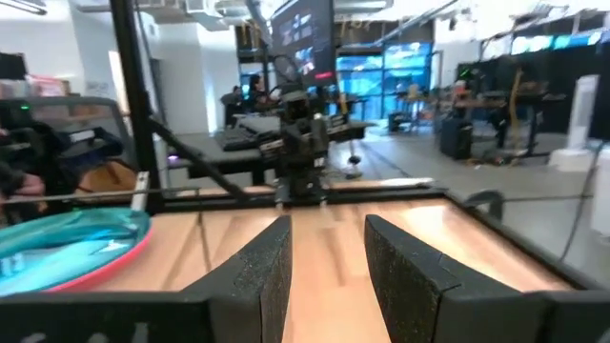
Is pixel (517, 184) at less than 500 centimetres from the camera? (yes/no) yes
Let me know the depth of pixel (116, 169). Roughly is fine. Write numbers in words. one hundred twenty-one centimetres
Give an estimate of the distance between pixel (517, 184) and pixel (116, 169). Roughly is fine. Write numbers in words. three hundred ninety-nine centimetres
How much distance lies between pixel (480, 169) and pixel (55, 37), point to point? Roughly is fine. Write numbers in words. five hundred eighty-five centimetres
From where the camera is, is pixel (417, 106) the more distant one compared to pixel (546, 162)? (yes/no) yes
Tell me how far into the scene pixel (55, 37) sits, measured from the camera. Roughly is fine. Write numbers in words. three hundred ninety-three centimetres
